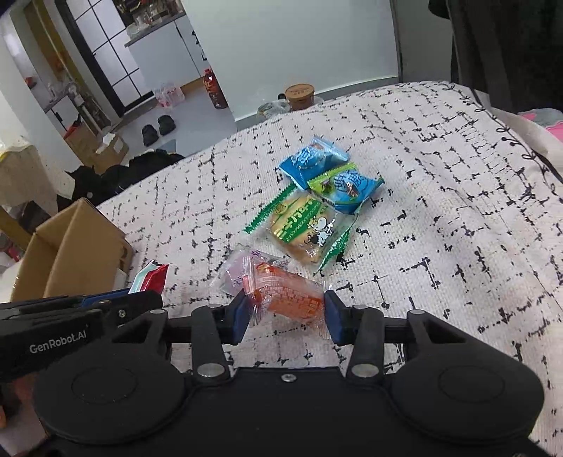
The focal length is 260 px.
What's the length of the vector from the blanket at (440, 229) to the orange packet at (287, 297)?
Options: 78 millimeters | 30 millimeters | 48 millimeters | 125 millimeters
125 millimeters
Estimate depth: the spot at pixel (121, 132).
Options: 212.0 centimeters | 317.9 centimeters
212.0 centimeters
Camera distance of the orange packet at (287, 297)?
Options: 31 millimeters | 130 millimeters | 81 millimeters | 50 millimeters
130 millimeters
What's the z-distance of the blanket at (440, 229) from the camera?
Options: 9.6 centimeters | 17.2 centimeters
17.2 centimeters
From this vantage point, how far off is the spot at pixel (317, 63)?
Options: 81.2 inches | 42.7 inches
42.7 inches
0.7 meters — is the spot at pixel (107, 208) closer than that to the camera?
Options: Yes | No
Yes
